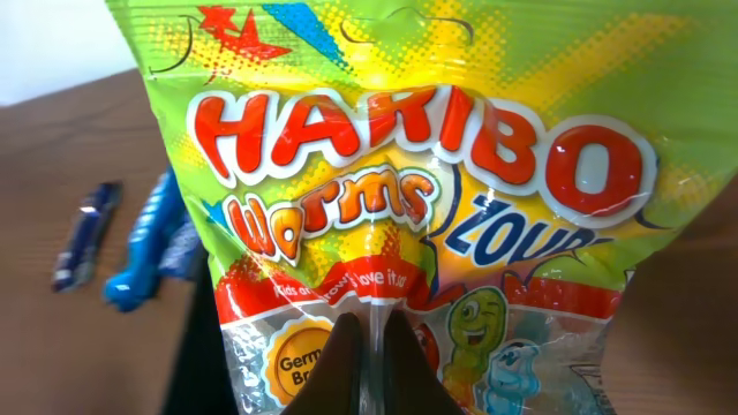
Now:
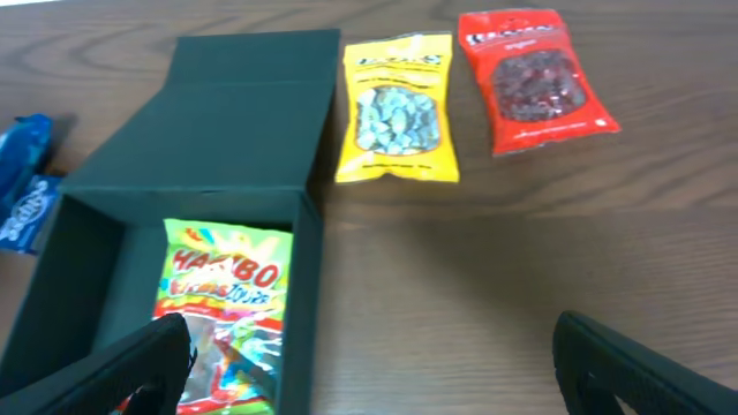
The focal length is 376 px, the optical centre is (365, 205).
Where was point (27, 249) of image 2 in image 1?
[186, 276]
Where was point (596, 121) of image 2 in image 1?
out of view
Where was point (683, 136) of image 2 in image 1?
out of view
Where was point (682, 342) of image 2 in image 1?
out of view
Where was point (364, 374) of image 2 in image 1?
out of view
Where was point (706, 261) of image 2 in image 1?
out of view
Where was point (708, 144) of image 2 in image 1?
out of view
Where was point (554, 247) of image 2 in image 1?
out of view
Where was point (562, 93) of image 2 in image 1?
out of view
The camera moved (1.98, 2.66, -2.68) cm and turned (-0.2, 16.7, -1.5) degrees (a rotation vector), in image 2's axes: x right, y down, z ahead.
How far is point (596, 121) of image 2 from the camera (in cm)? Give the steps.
In image 1: out of view, so can't triangulate
Estimated depth ≈ 33.4 cm
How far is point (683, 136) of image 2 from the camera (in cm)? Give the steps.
In image 1: out of view, so can't triangulate
Estimated depth ≈ 35.3 cm
